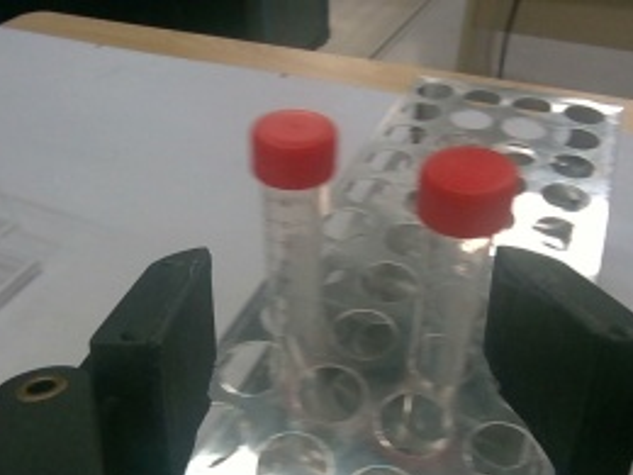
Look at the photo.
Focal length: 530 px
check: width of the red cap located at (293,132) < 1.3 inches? yes
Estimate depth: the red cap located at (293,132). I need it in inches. ~4.9 inches
